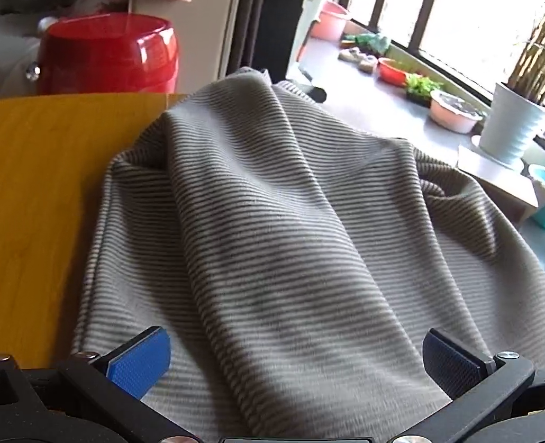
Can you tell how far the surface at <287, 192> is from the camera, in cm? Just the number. 24.8
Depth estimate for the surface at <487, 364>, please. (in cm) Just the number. 9.2
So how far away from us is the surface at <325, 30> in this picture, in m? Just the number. 3.281
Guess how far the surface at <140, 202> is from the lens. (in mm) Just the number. 248
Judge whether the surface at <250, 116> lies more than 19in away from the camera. no
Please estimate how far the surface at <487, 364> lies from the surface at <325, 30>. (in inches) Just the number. 144.4
